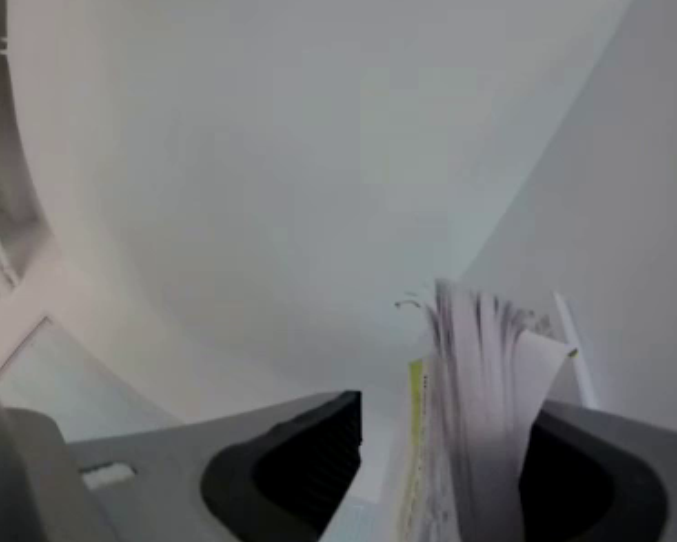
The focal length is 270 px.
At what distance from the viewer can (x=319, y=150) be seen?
1.510 feet

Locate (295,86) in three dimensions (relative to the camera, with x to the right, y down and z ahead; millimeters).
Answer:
(-82, -292, 408)

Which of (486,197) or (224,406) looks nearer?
(486,197)

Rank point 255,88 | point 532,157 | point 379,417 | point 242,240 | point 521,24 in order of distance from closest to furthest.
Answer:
point 521,24 → point 532,157 → point 255,88 → point 242,240 → point 379,417

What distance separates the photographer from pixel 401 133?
1.269ft

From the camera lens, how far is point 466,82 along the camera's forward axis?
30.0 centimetres

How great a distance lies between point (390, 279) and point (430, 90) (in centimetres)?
36.5

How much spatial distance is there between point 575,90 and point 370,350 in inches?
28.89

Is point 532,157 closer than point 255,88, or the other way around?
point 532,157

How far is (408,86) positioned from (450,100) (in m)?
0.06

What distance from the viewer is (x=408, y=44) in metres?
0.30

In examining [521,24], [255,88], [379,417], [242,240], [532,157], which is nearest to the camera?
[521,24]

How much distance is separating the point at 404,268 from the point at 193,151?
514 mm

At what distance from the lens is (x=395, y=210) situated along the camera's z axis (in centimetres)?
47.3

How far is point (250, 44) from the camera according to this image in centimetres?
39.2

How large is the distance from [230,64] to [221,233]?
15.04 inches

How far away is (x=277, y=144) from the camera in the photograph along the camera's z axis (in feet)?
1.59

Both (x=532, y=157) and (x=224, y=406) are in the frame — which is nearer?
(x=532, y=157)

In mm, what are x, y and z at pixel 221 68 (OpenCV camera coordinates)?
(-228, -350, 435)

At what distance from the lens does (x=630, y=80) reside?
0.425 ft

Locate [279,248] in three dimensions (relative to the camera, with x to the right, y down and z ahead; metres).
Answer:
(-0.134, -0.051, 0.642)

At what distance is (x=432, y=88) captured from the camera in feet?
1.07

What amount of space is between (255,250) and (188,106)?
0.34 m
